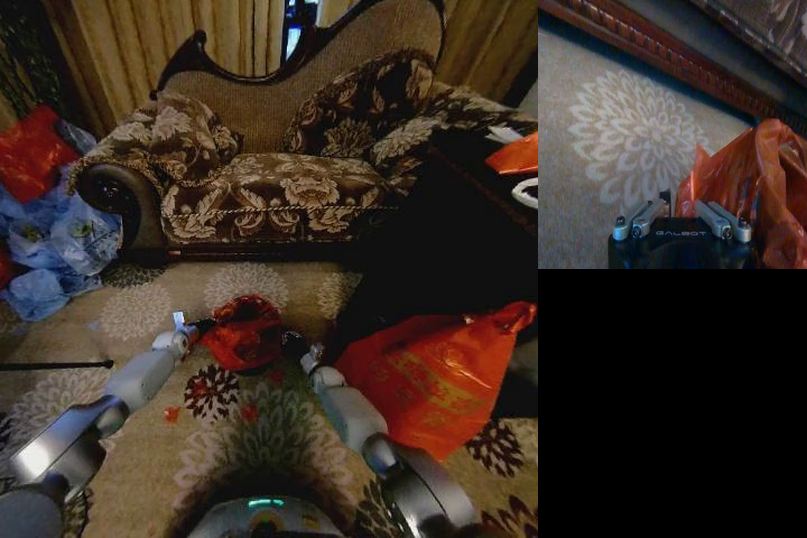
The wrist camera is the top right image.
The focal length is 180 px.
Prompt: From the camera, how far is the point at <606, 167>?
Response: I'd estimate 37.7 cm.

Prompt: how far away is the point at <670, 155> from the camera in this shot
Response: I'd estimate 50.7 cm.

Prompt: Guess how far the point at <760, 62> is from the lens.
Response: Somewhere near 67.3 cm.

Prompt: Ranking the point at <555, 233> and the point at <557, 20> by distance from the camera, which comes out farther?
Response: The point at <557, 20> sits farther back.

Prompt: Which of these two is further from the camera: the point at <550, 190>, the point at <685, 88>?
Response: That would be the point at <685, 88>.

